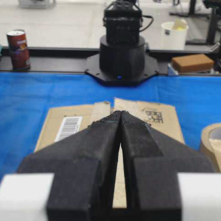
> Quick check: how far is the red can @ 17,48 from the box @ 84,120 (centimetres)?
52.4 centimetres
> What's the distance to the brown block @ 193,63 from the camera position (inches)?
32.7 inches
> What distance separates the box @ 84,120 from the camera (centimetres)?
44.8 centimetres
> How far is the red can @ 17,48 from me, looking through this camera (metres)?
0.872 metres
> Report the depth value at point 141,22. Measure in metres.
0.754 metres
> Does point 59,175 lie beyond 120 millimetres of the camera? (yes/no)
no
